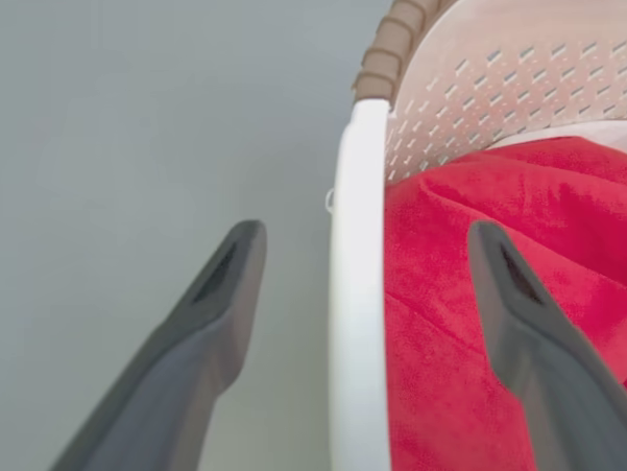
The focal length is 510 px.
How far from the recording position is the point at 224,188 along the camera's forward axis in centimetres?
23.8

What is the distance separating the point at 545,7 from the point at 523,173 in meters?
0.051

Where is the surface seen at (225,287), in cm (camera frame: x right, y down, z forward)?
(-1.4, 0.8, 8.4)

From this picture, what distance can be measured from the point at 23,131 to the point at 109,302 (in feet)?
0.292

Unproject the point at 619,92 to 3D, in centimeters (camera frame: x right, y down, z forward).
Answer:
(11.0, -5.1, 17.3)

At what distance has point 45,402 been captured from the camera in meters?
0.215

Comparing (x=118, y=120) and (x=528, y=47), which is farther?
(x=118, y=120)

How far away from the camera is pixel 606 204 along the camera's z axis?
0.155 metres

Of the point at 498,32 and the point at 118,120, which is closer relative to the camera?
the point at 498,32

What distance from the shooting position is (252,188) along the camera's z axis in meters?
0.237

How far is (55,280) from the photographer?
228 mm

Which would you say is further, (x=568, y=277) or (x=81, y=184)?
(x=81, y=184)

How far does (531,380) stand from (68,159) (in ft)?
0.739

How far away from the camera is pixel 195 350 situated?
0.242ft

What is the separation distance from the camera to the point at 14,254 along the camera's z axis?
0.229 m

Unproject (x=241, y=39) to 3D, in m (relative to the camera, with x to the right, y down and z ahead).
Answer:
(-0.036, -0.098, 0.252)

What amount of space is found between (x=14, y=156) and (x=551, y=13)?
8.92 inches

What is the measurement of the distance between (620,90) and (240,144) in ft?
0.525

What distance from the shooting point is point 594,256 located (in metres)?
0.162

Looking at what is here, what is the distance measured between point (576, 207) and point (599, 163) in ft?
0.072

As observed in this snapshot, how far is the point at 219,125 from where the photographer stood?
0.800ft
